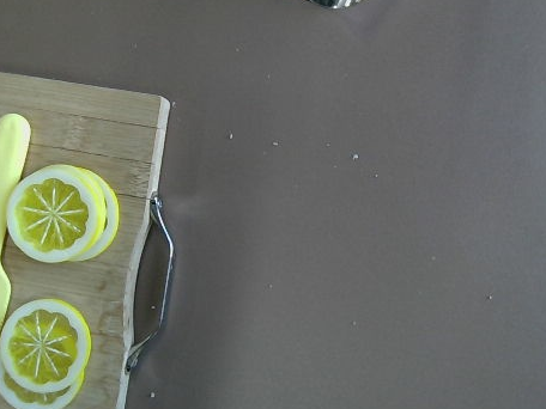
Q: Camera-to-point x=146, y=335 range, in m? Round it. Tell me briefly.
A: Its depth is about 0.37 meters.
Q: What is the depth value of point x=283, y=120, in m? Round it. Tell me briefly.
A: Point x=283, y=120 sits about 0.36 meters away.
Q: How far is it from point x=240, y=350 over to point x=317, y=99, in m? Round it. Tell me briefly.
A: About 0.17 meters.
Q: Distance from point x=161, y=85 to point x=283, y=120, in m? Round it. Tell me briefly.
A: Just about 0.08 meters.
